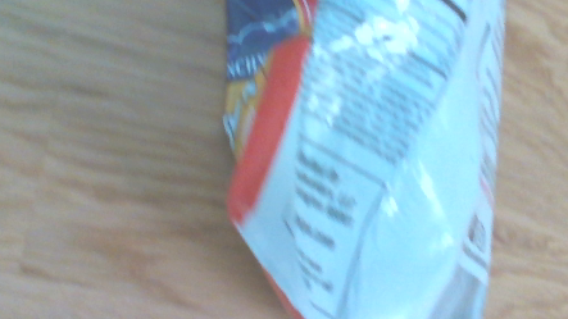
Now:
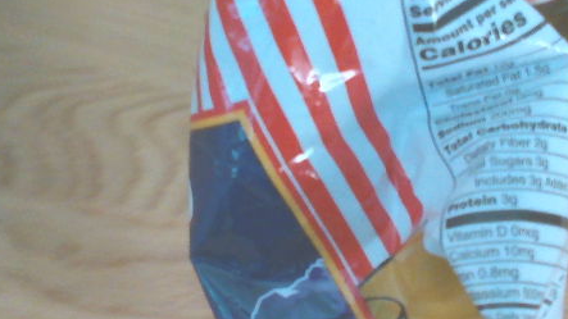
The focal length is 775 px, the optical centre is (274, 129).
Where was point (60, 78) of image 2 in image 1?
out of view
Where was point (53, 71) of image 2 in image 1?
out of view
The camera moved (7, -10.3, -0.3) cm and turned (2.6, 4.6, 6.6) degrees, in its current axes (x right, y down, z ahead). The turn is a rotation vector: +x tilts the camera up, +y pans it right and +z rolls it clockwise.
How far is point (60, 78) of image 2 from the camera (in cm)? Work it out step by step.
Same point in image 1: out of view, so can't triangulate
Estimated depth ≈ 30.6 cm
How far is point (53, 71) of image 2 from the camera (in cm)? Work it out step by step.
Same point in image 1: out of view, so can't triangulate
Estimated depth ≈ 30.5 cm
